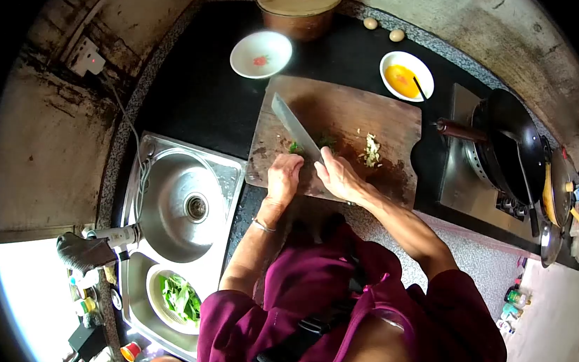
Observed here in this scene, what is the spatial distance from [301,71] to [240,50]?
201 millimetres

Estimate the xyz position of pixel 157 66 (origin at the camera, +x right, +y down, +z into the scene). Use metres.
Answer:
(-0.497, -0.412, 0.589)

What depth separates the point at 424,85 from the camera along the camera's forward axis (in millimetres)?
495

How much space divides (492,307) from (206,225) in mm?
2542

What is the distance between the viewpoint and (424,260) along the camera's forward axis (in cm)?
31.8

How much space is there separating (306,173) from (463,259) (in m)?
1.640

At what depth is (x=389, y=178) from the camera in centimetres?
48.4

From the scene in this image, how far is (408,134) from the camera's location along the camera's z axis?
48.7cm

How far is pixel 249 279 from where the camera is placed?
39.2 centimetres

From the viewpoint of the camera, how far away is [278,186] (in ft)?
1.461

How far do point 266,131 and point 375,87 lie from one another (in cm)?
36.9

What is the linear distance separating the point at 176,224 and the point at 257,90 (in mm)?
570

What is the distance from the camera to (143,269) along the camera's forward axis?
2.159 ft

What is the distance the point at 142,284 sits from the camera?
0.644 m

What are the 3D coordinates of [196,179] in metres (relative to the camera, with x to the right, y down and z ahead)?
(-0.341, -0.009, 0.735)

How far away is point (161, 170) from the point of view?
2.338ft

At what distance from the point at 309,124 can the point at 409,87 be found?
31.9 cm

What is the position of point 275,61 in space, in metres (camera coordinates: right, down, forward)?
(-0.049, -0.341, 0.550)
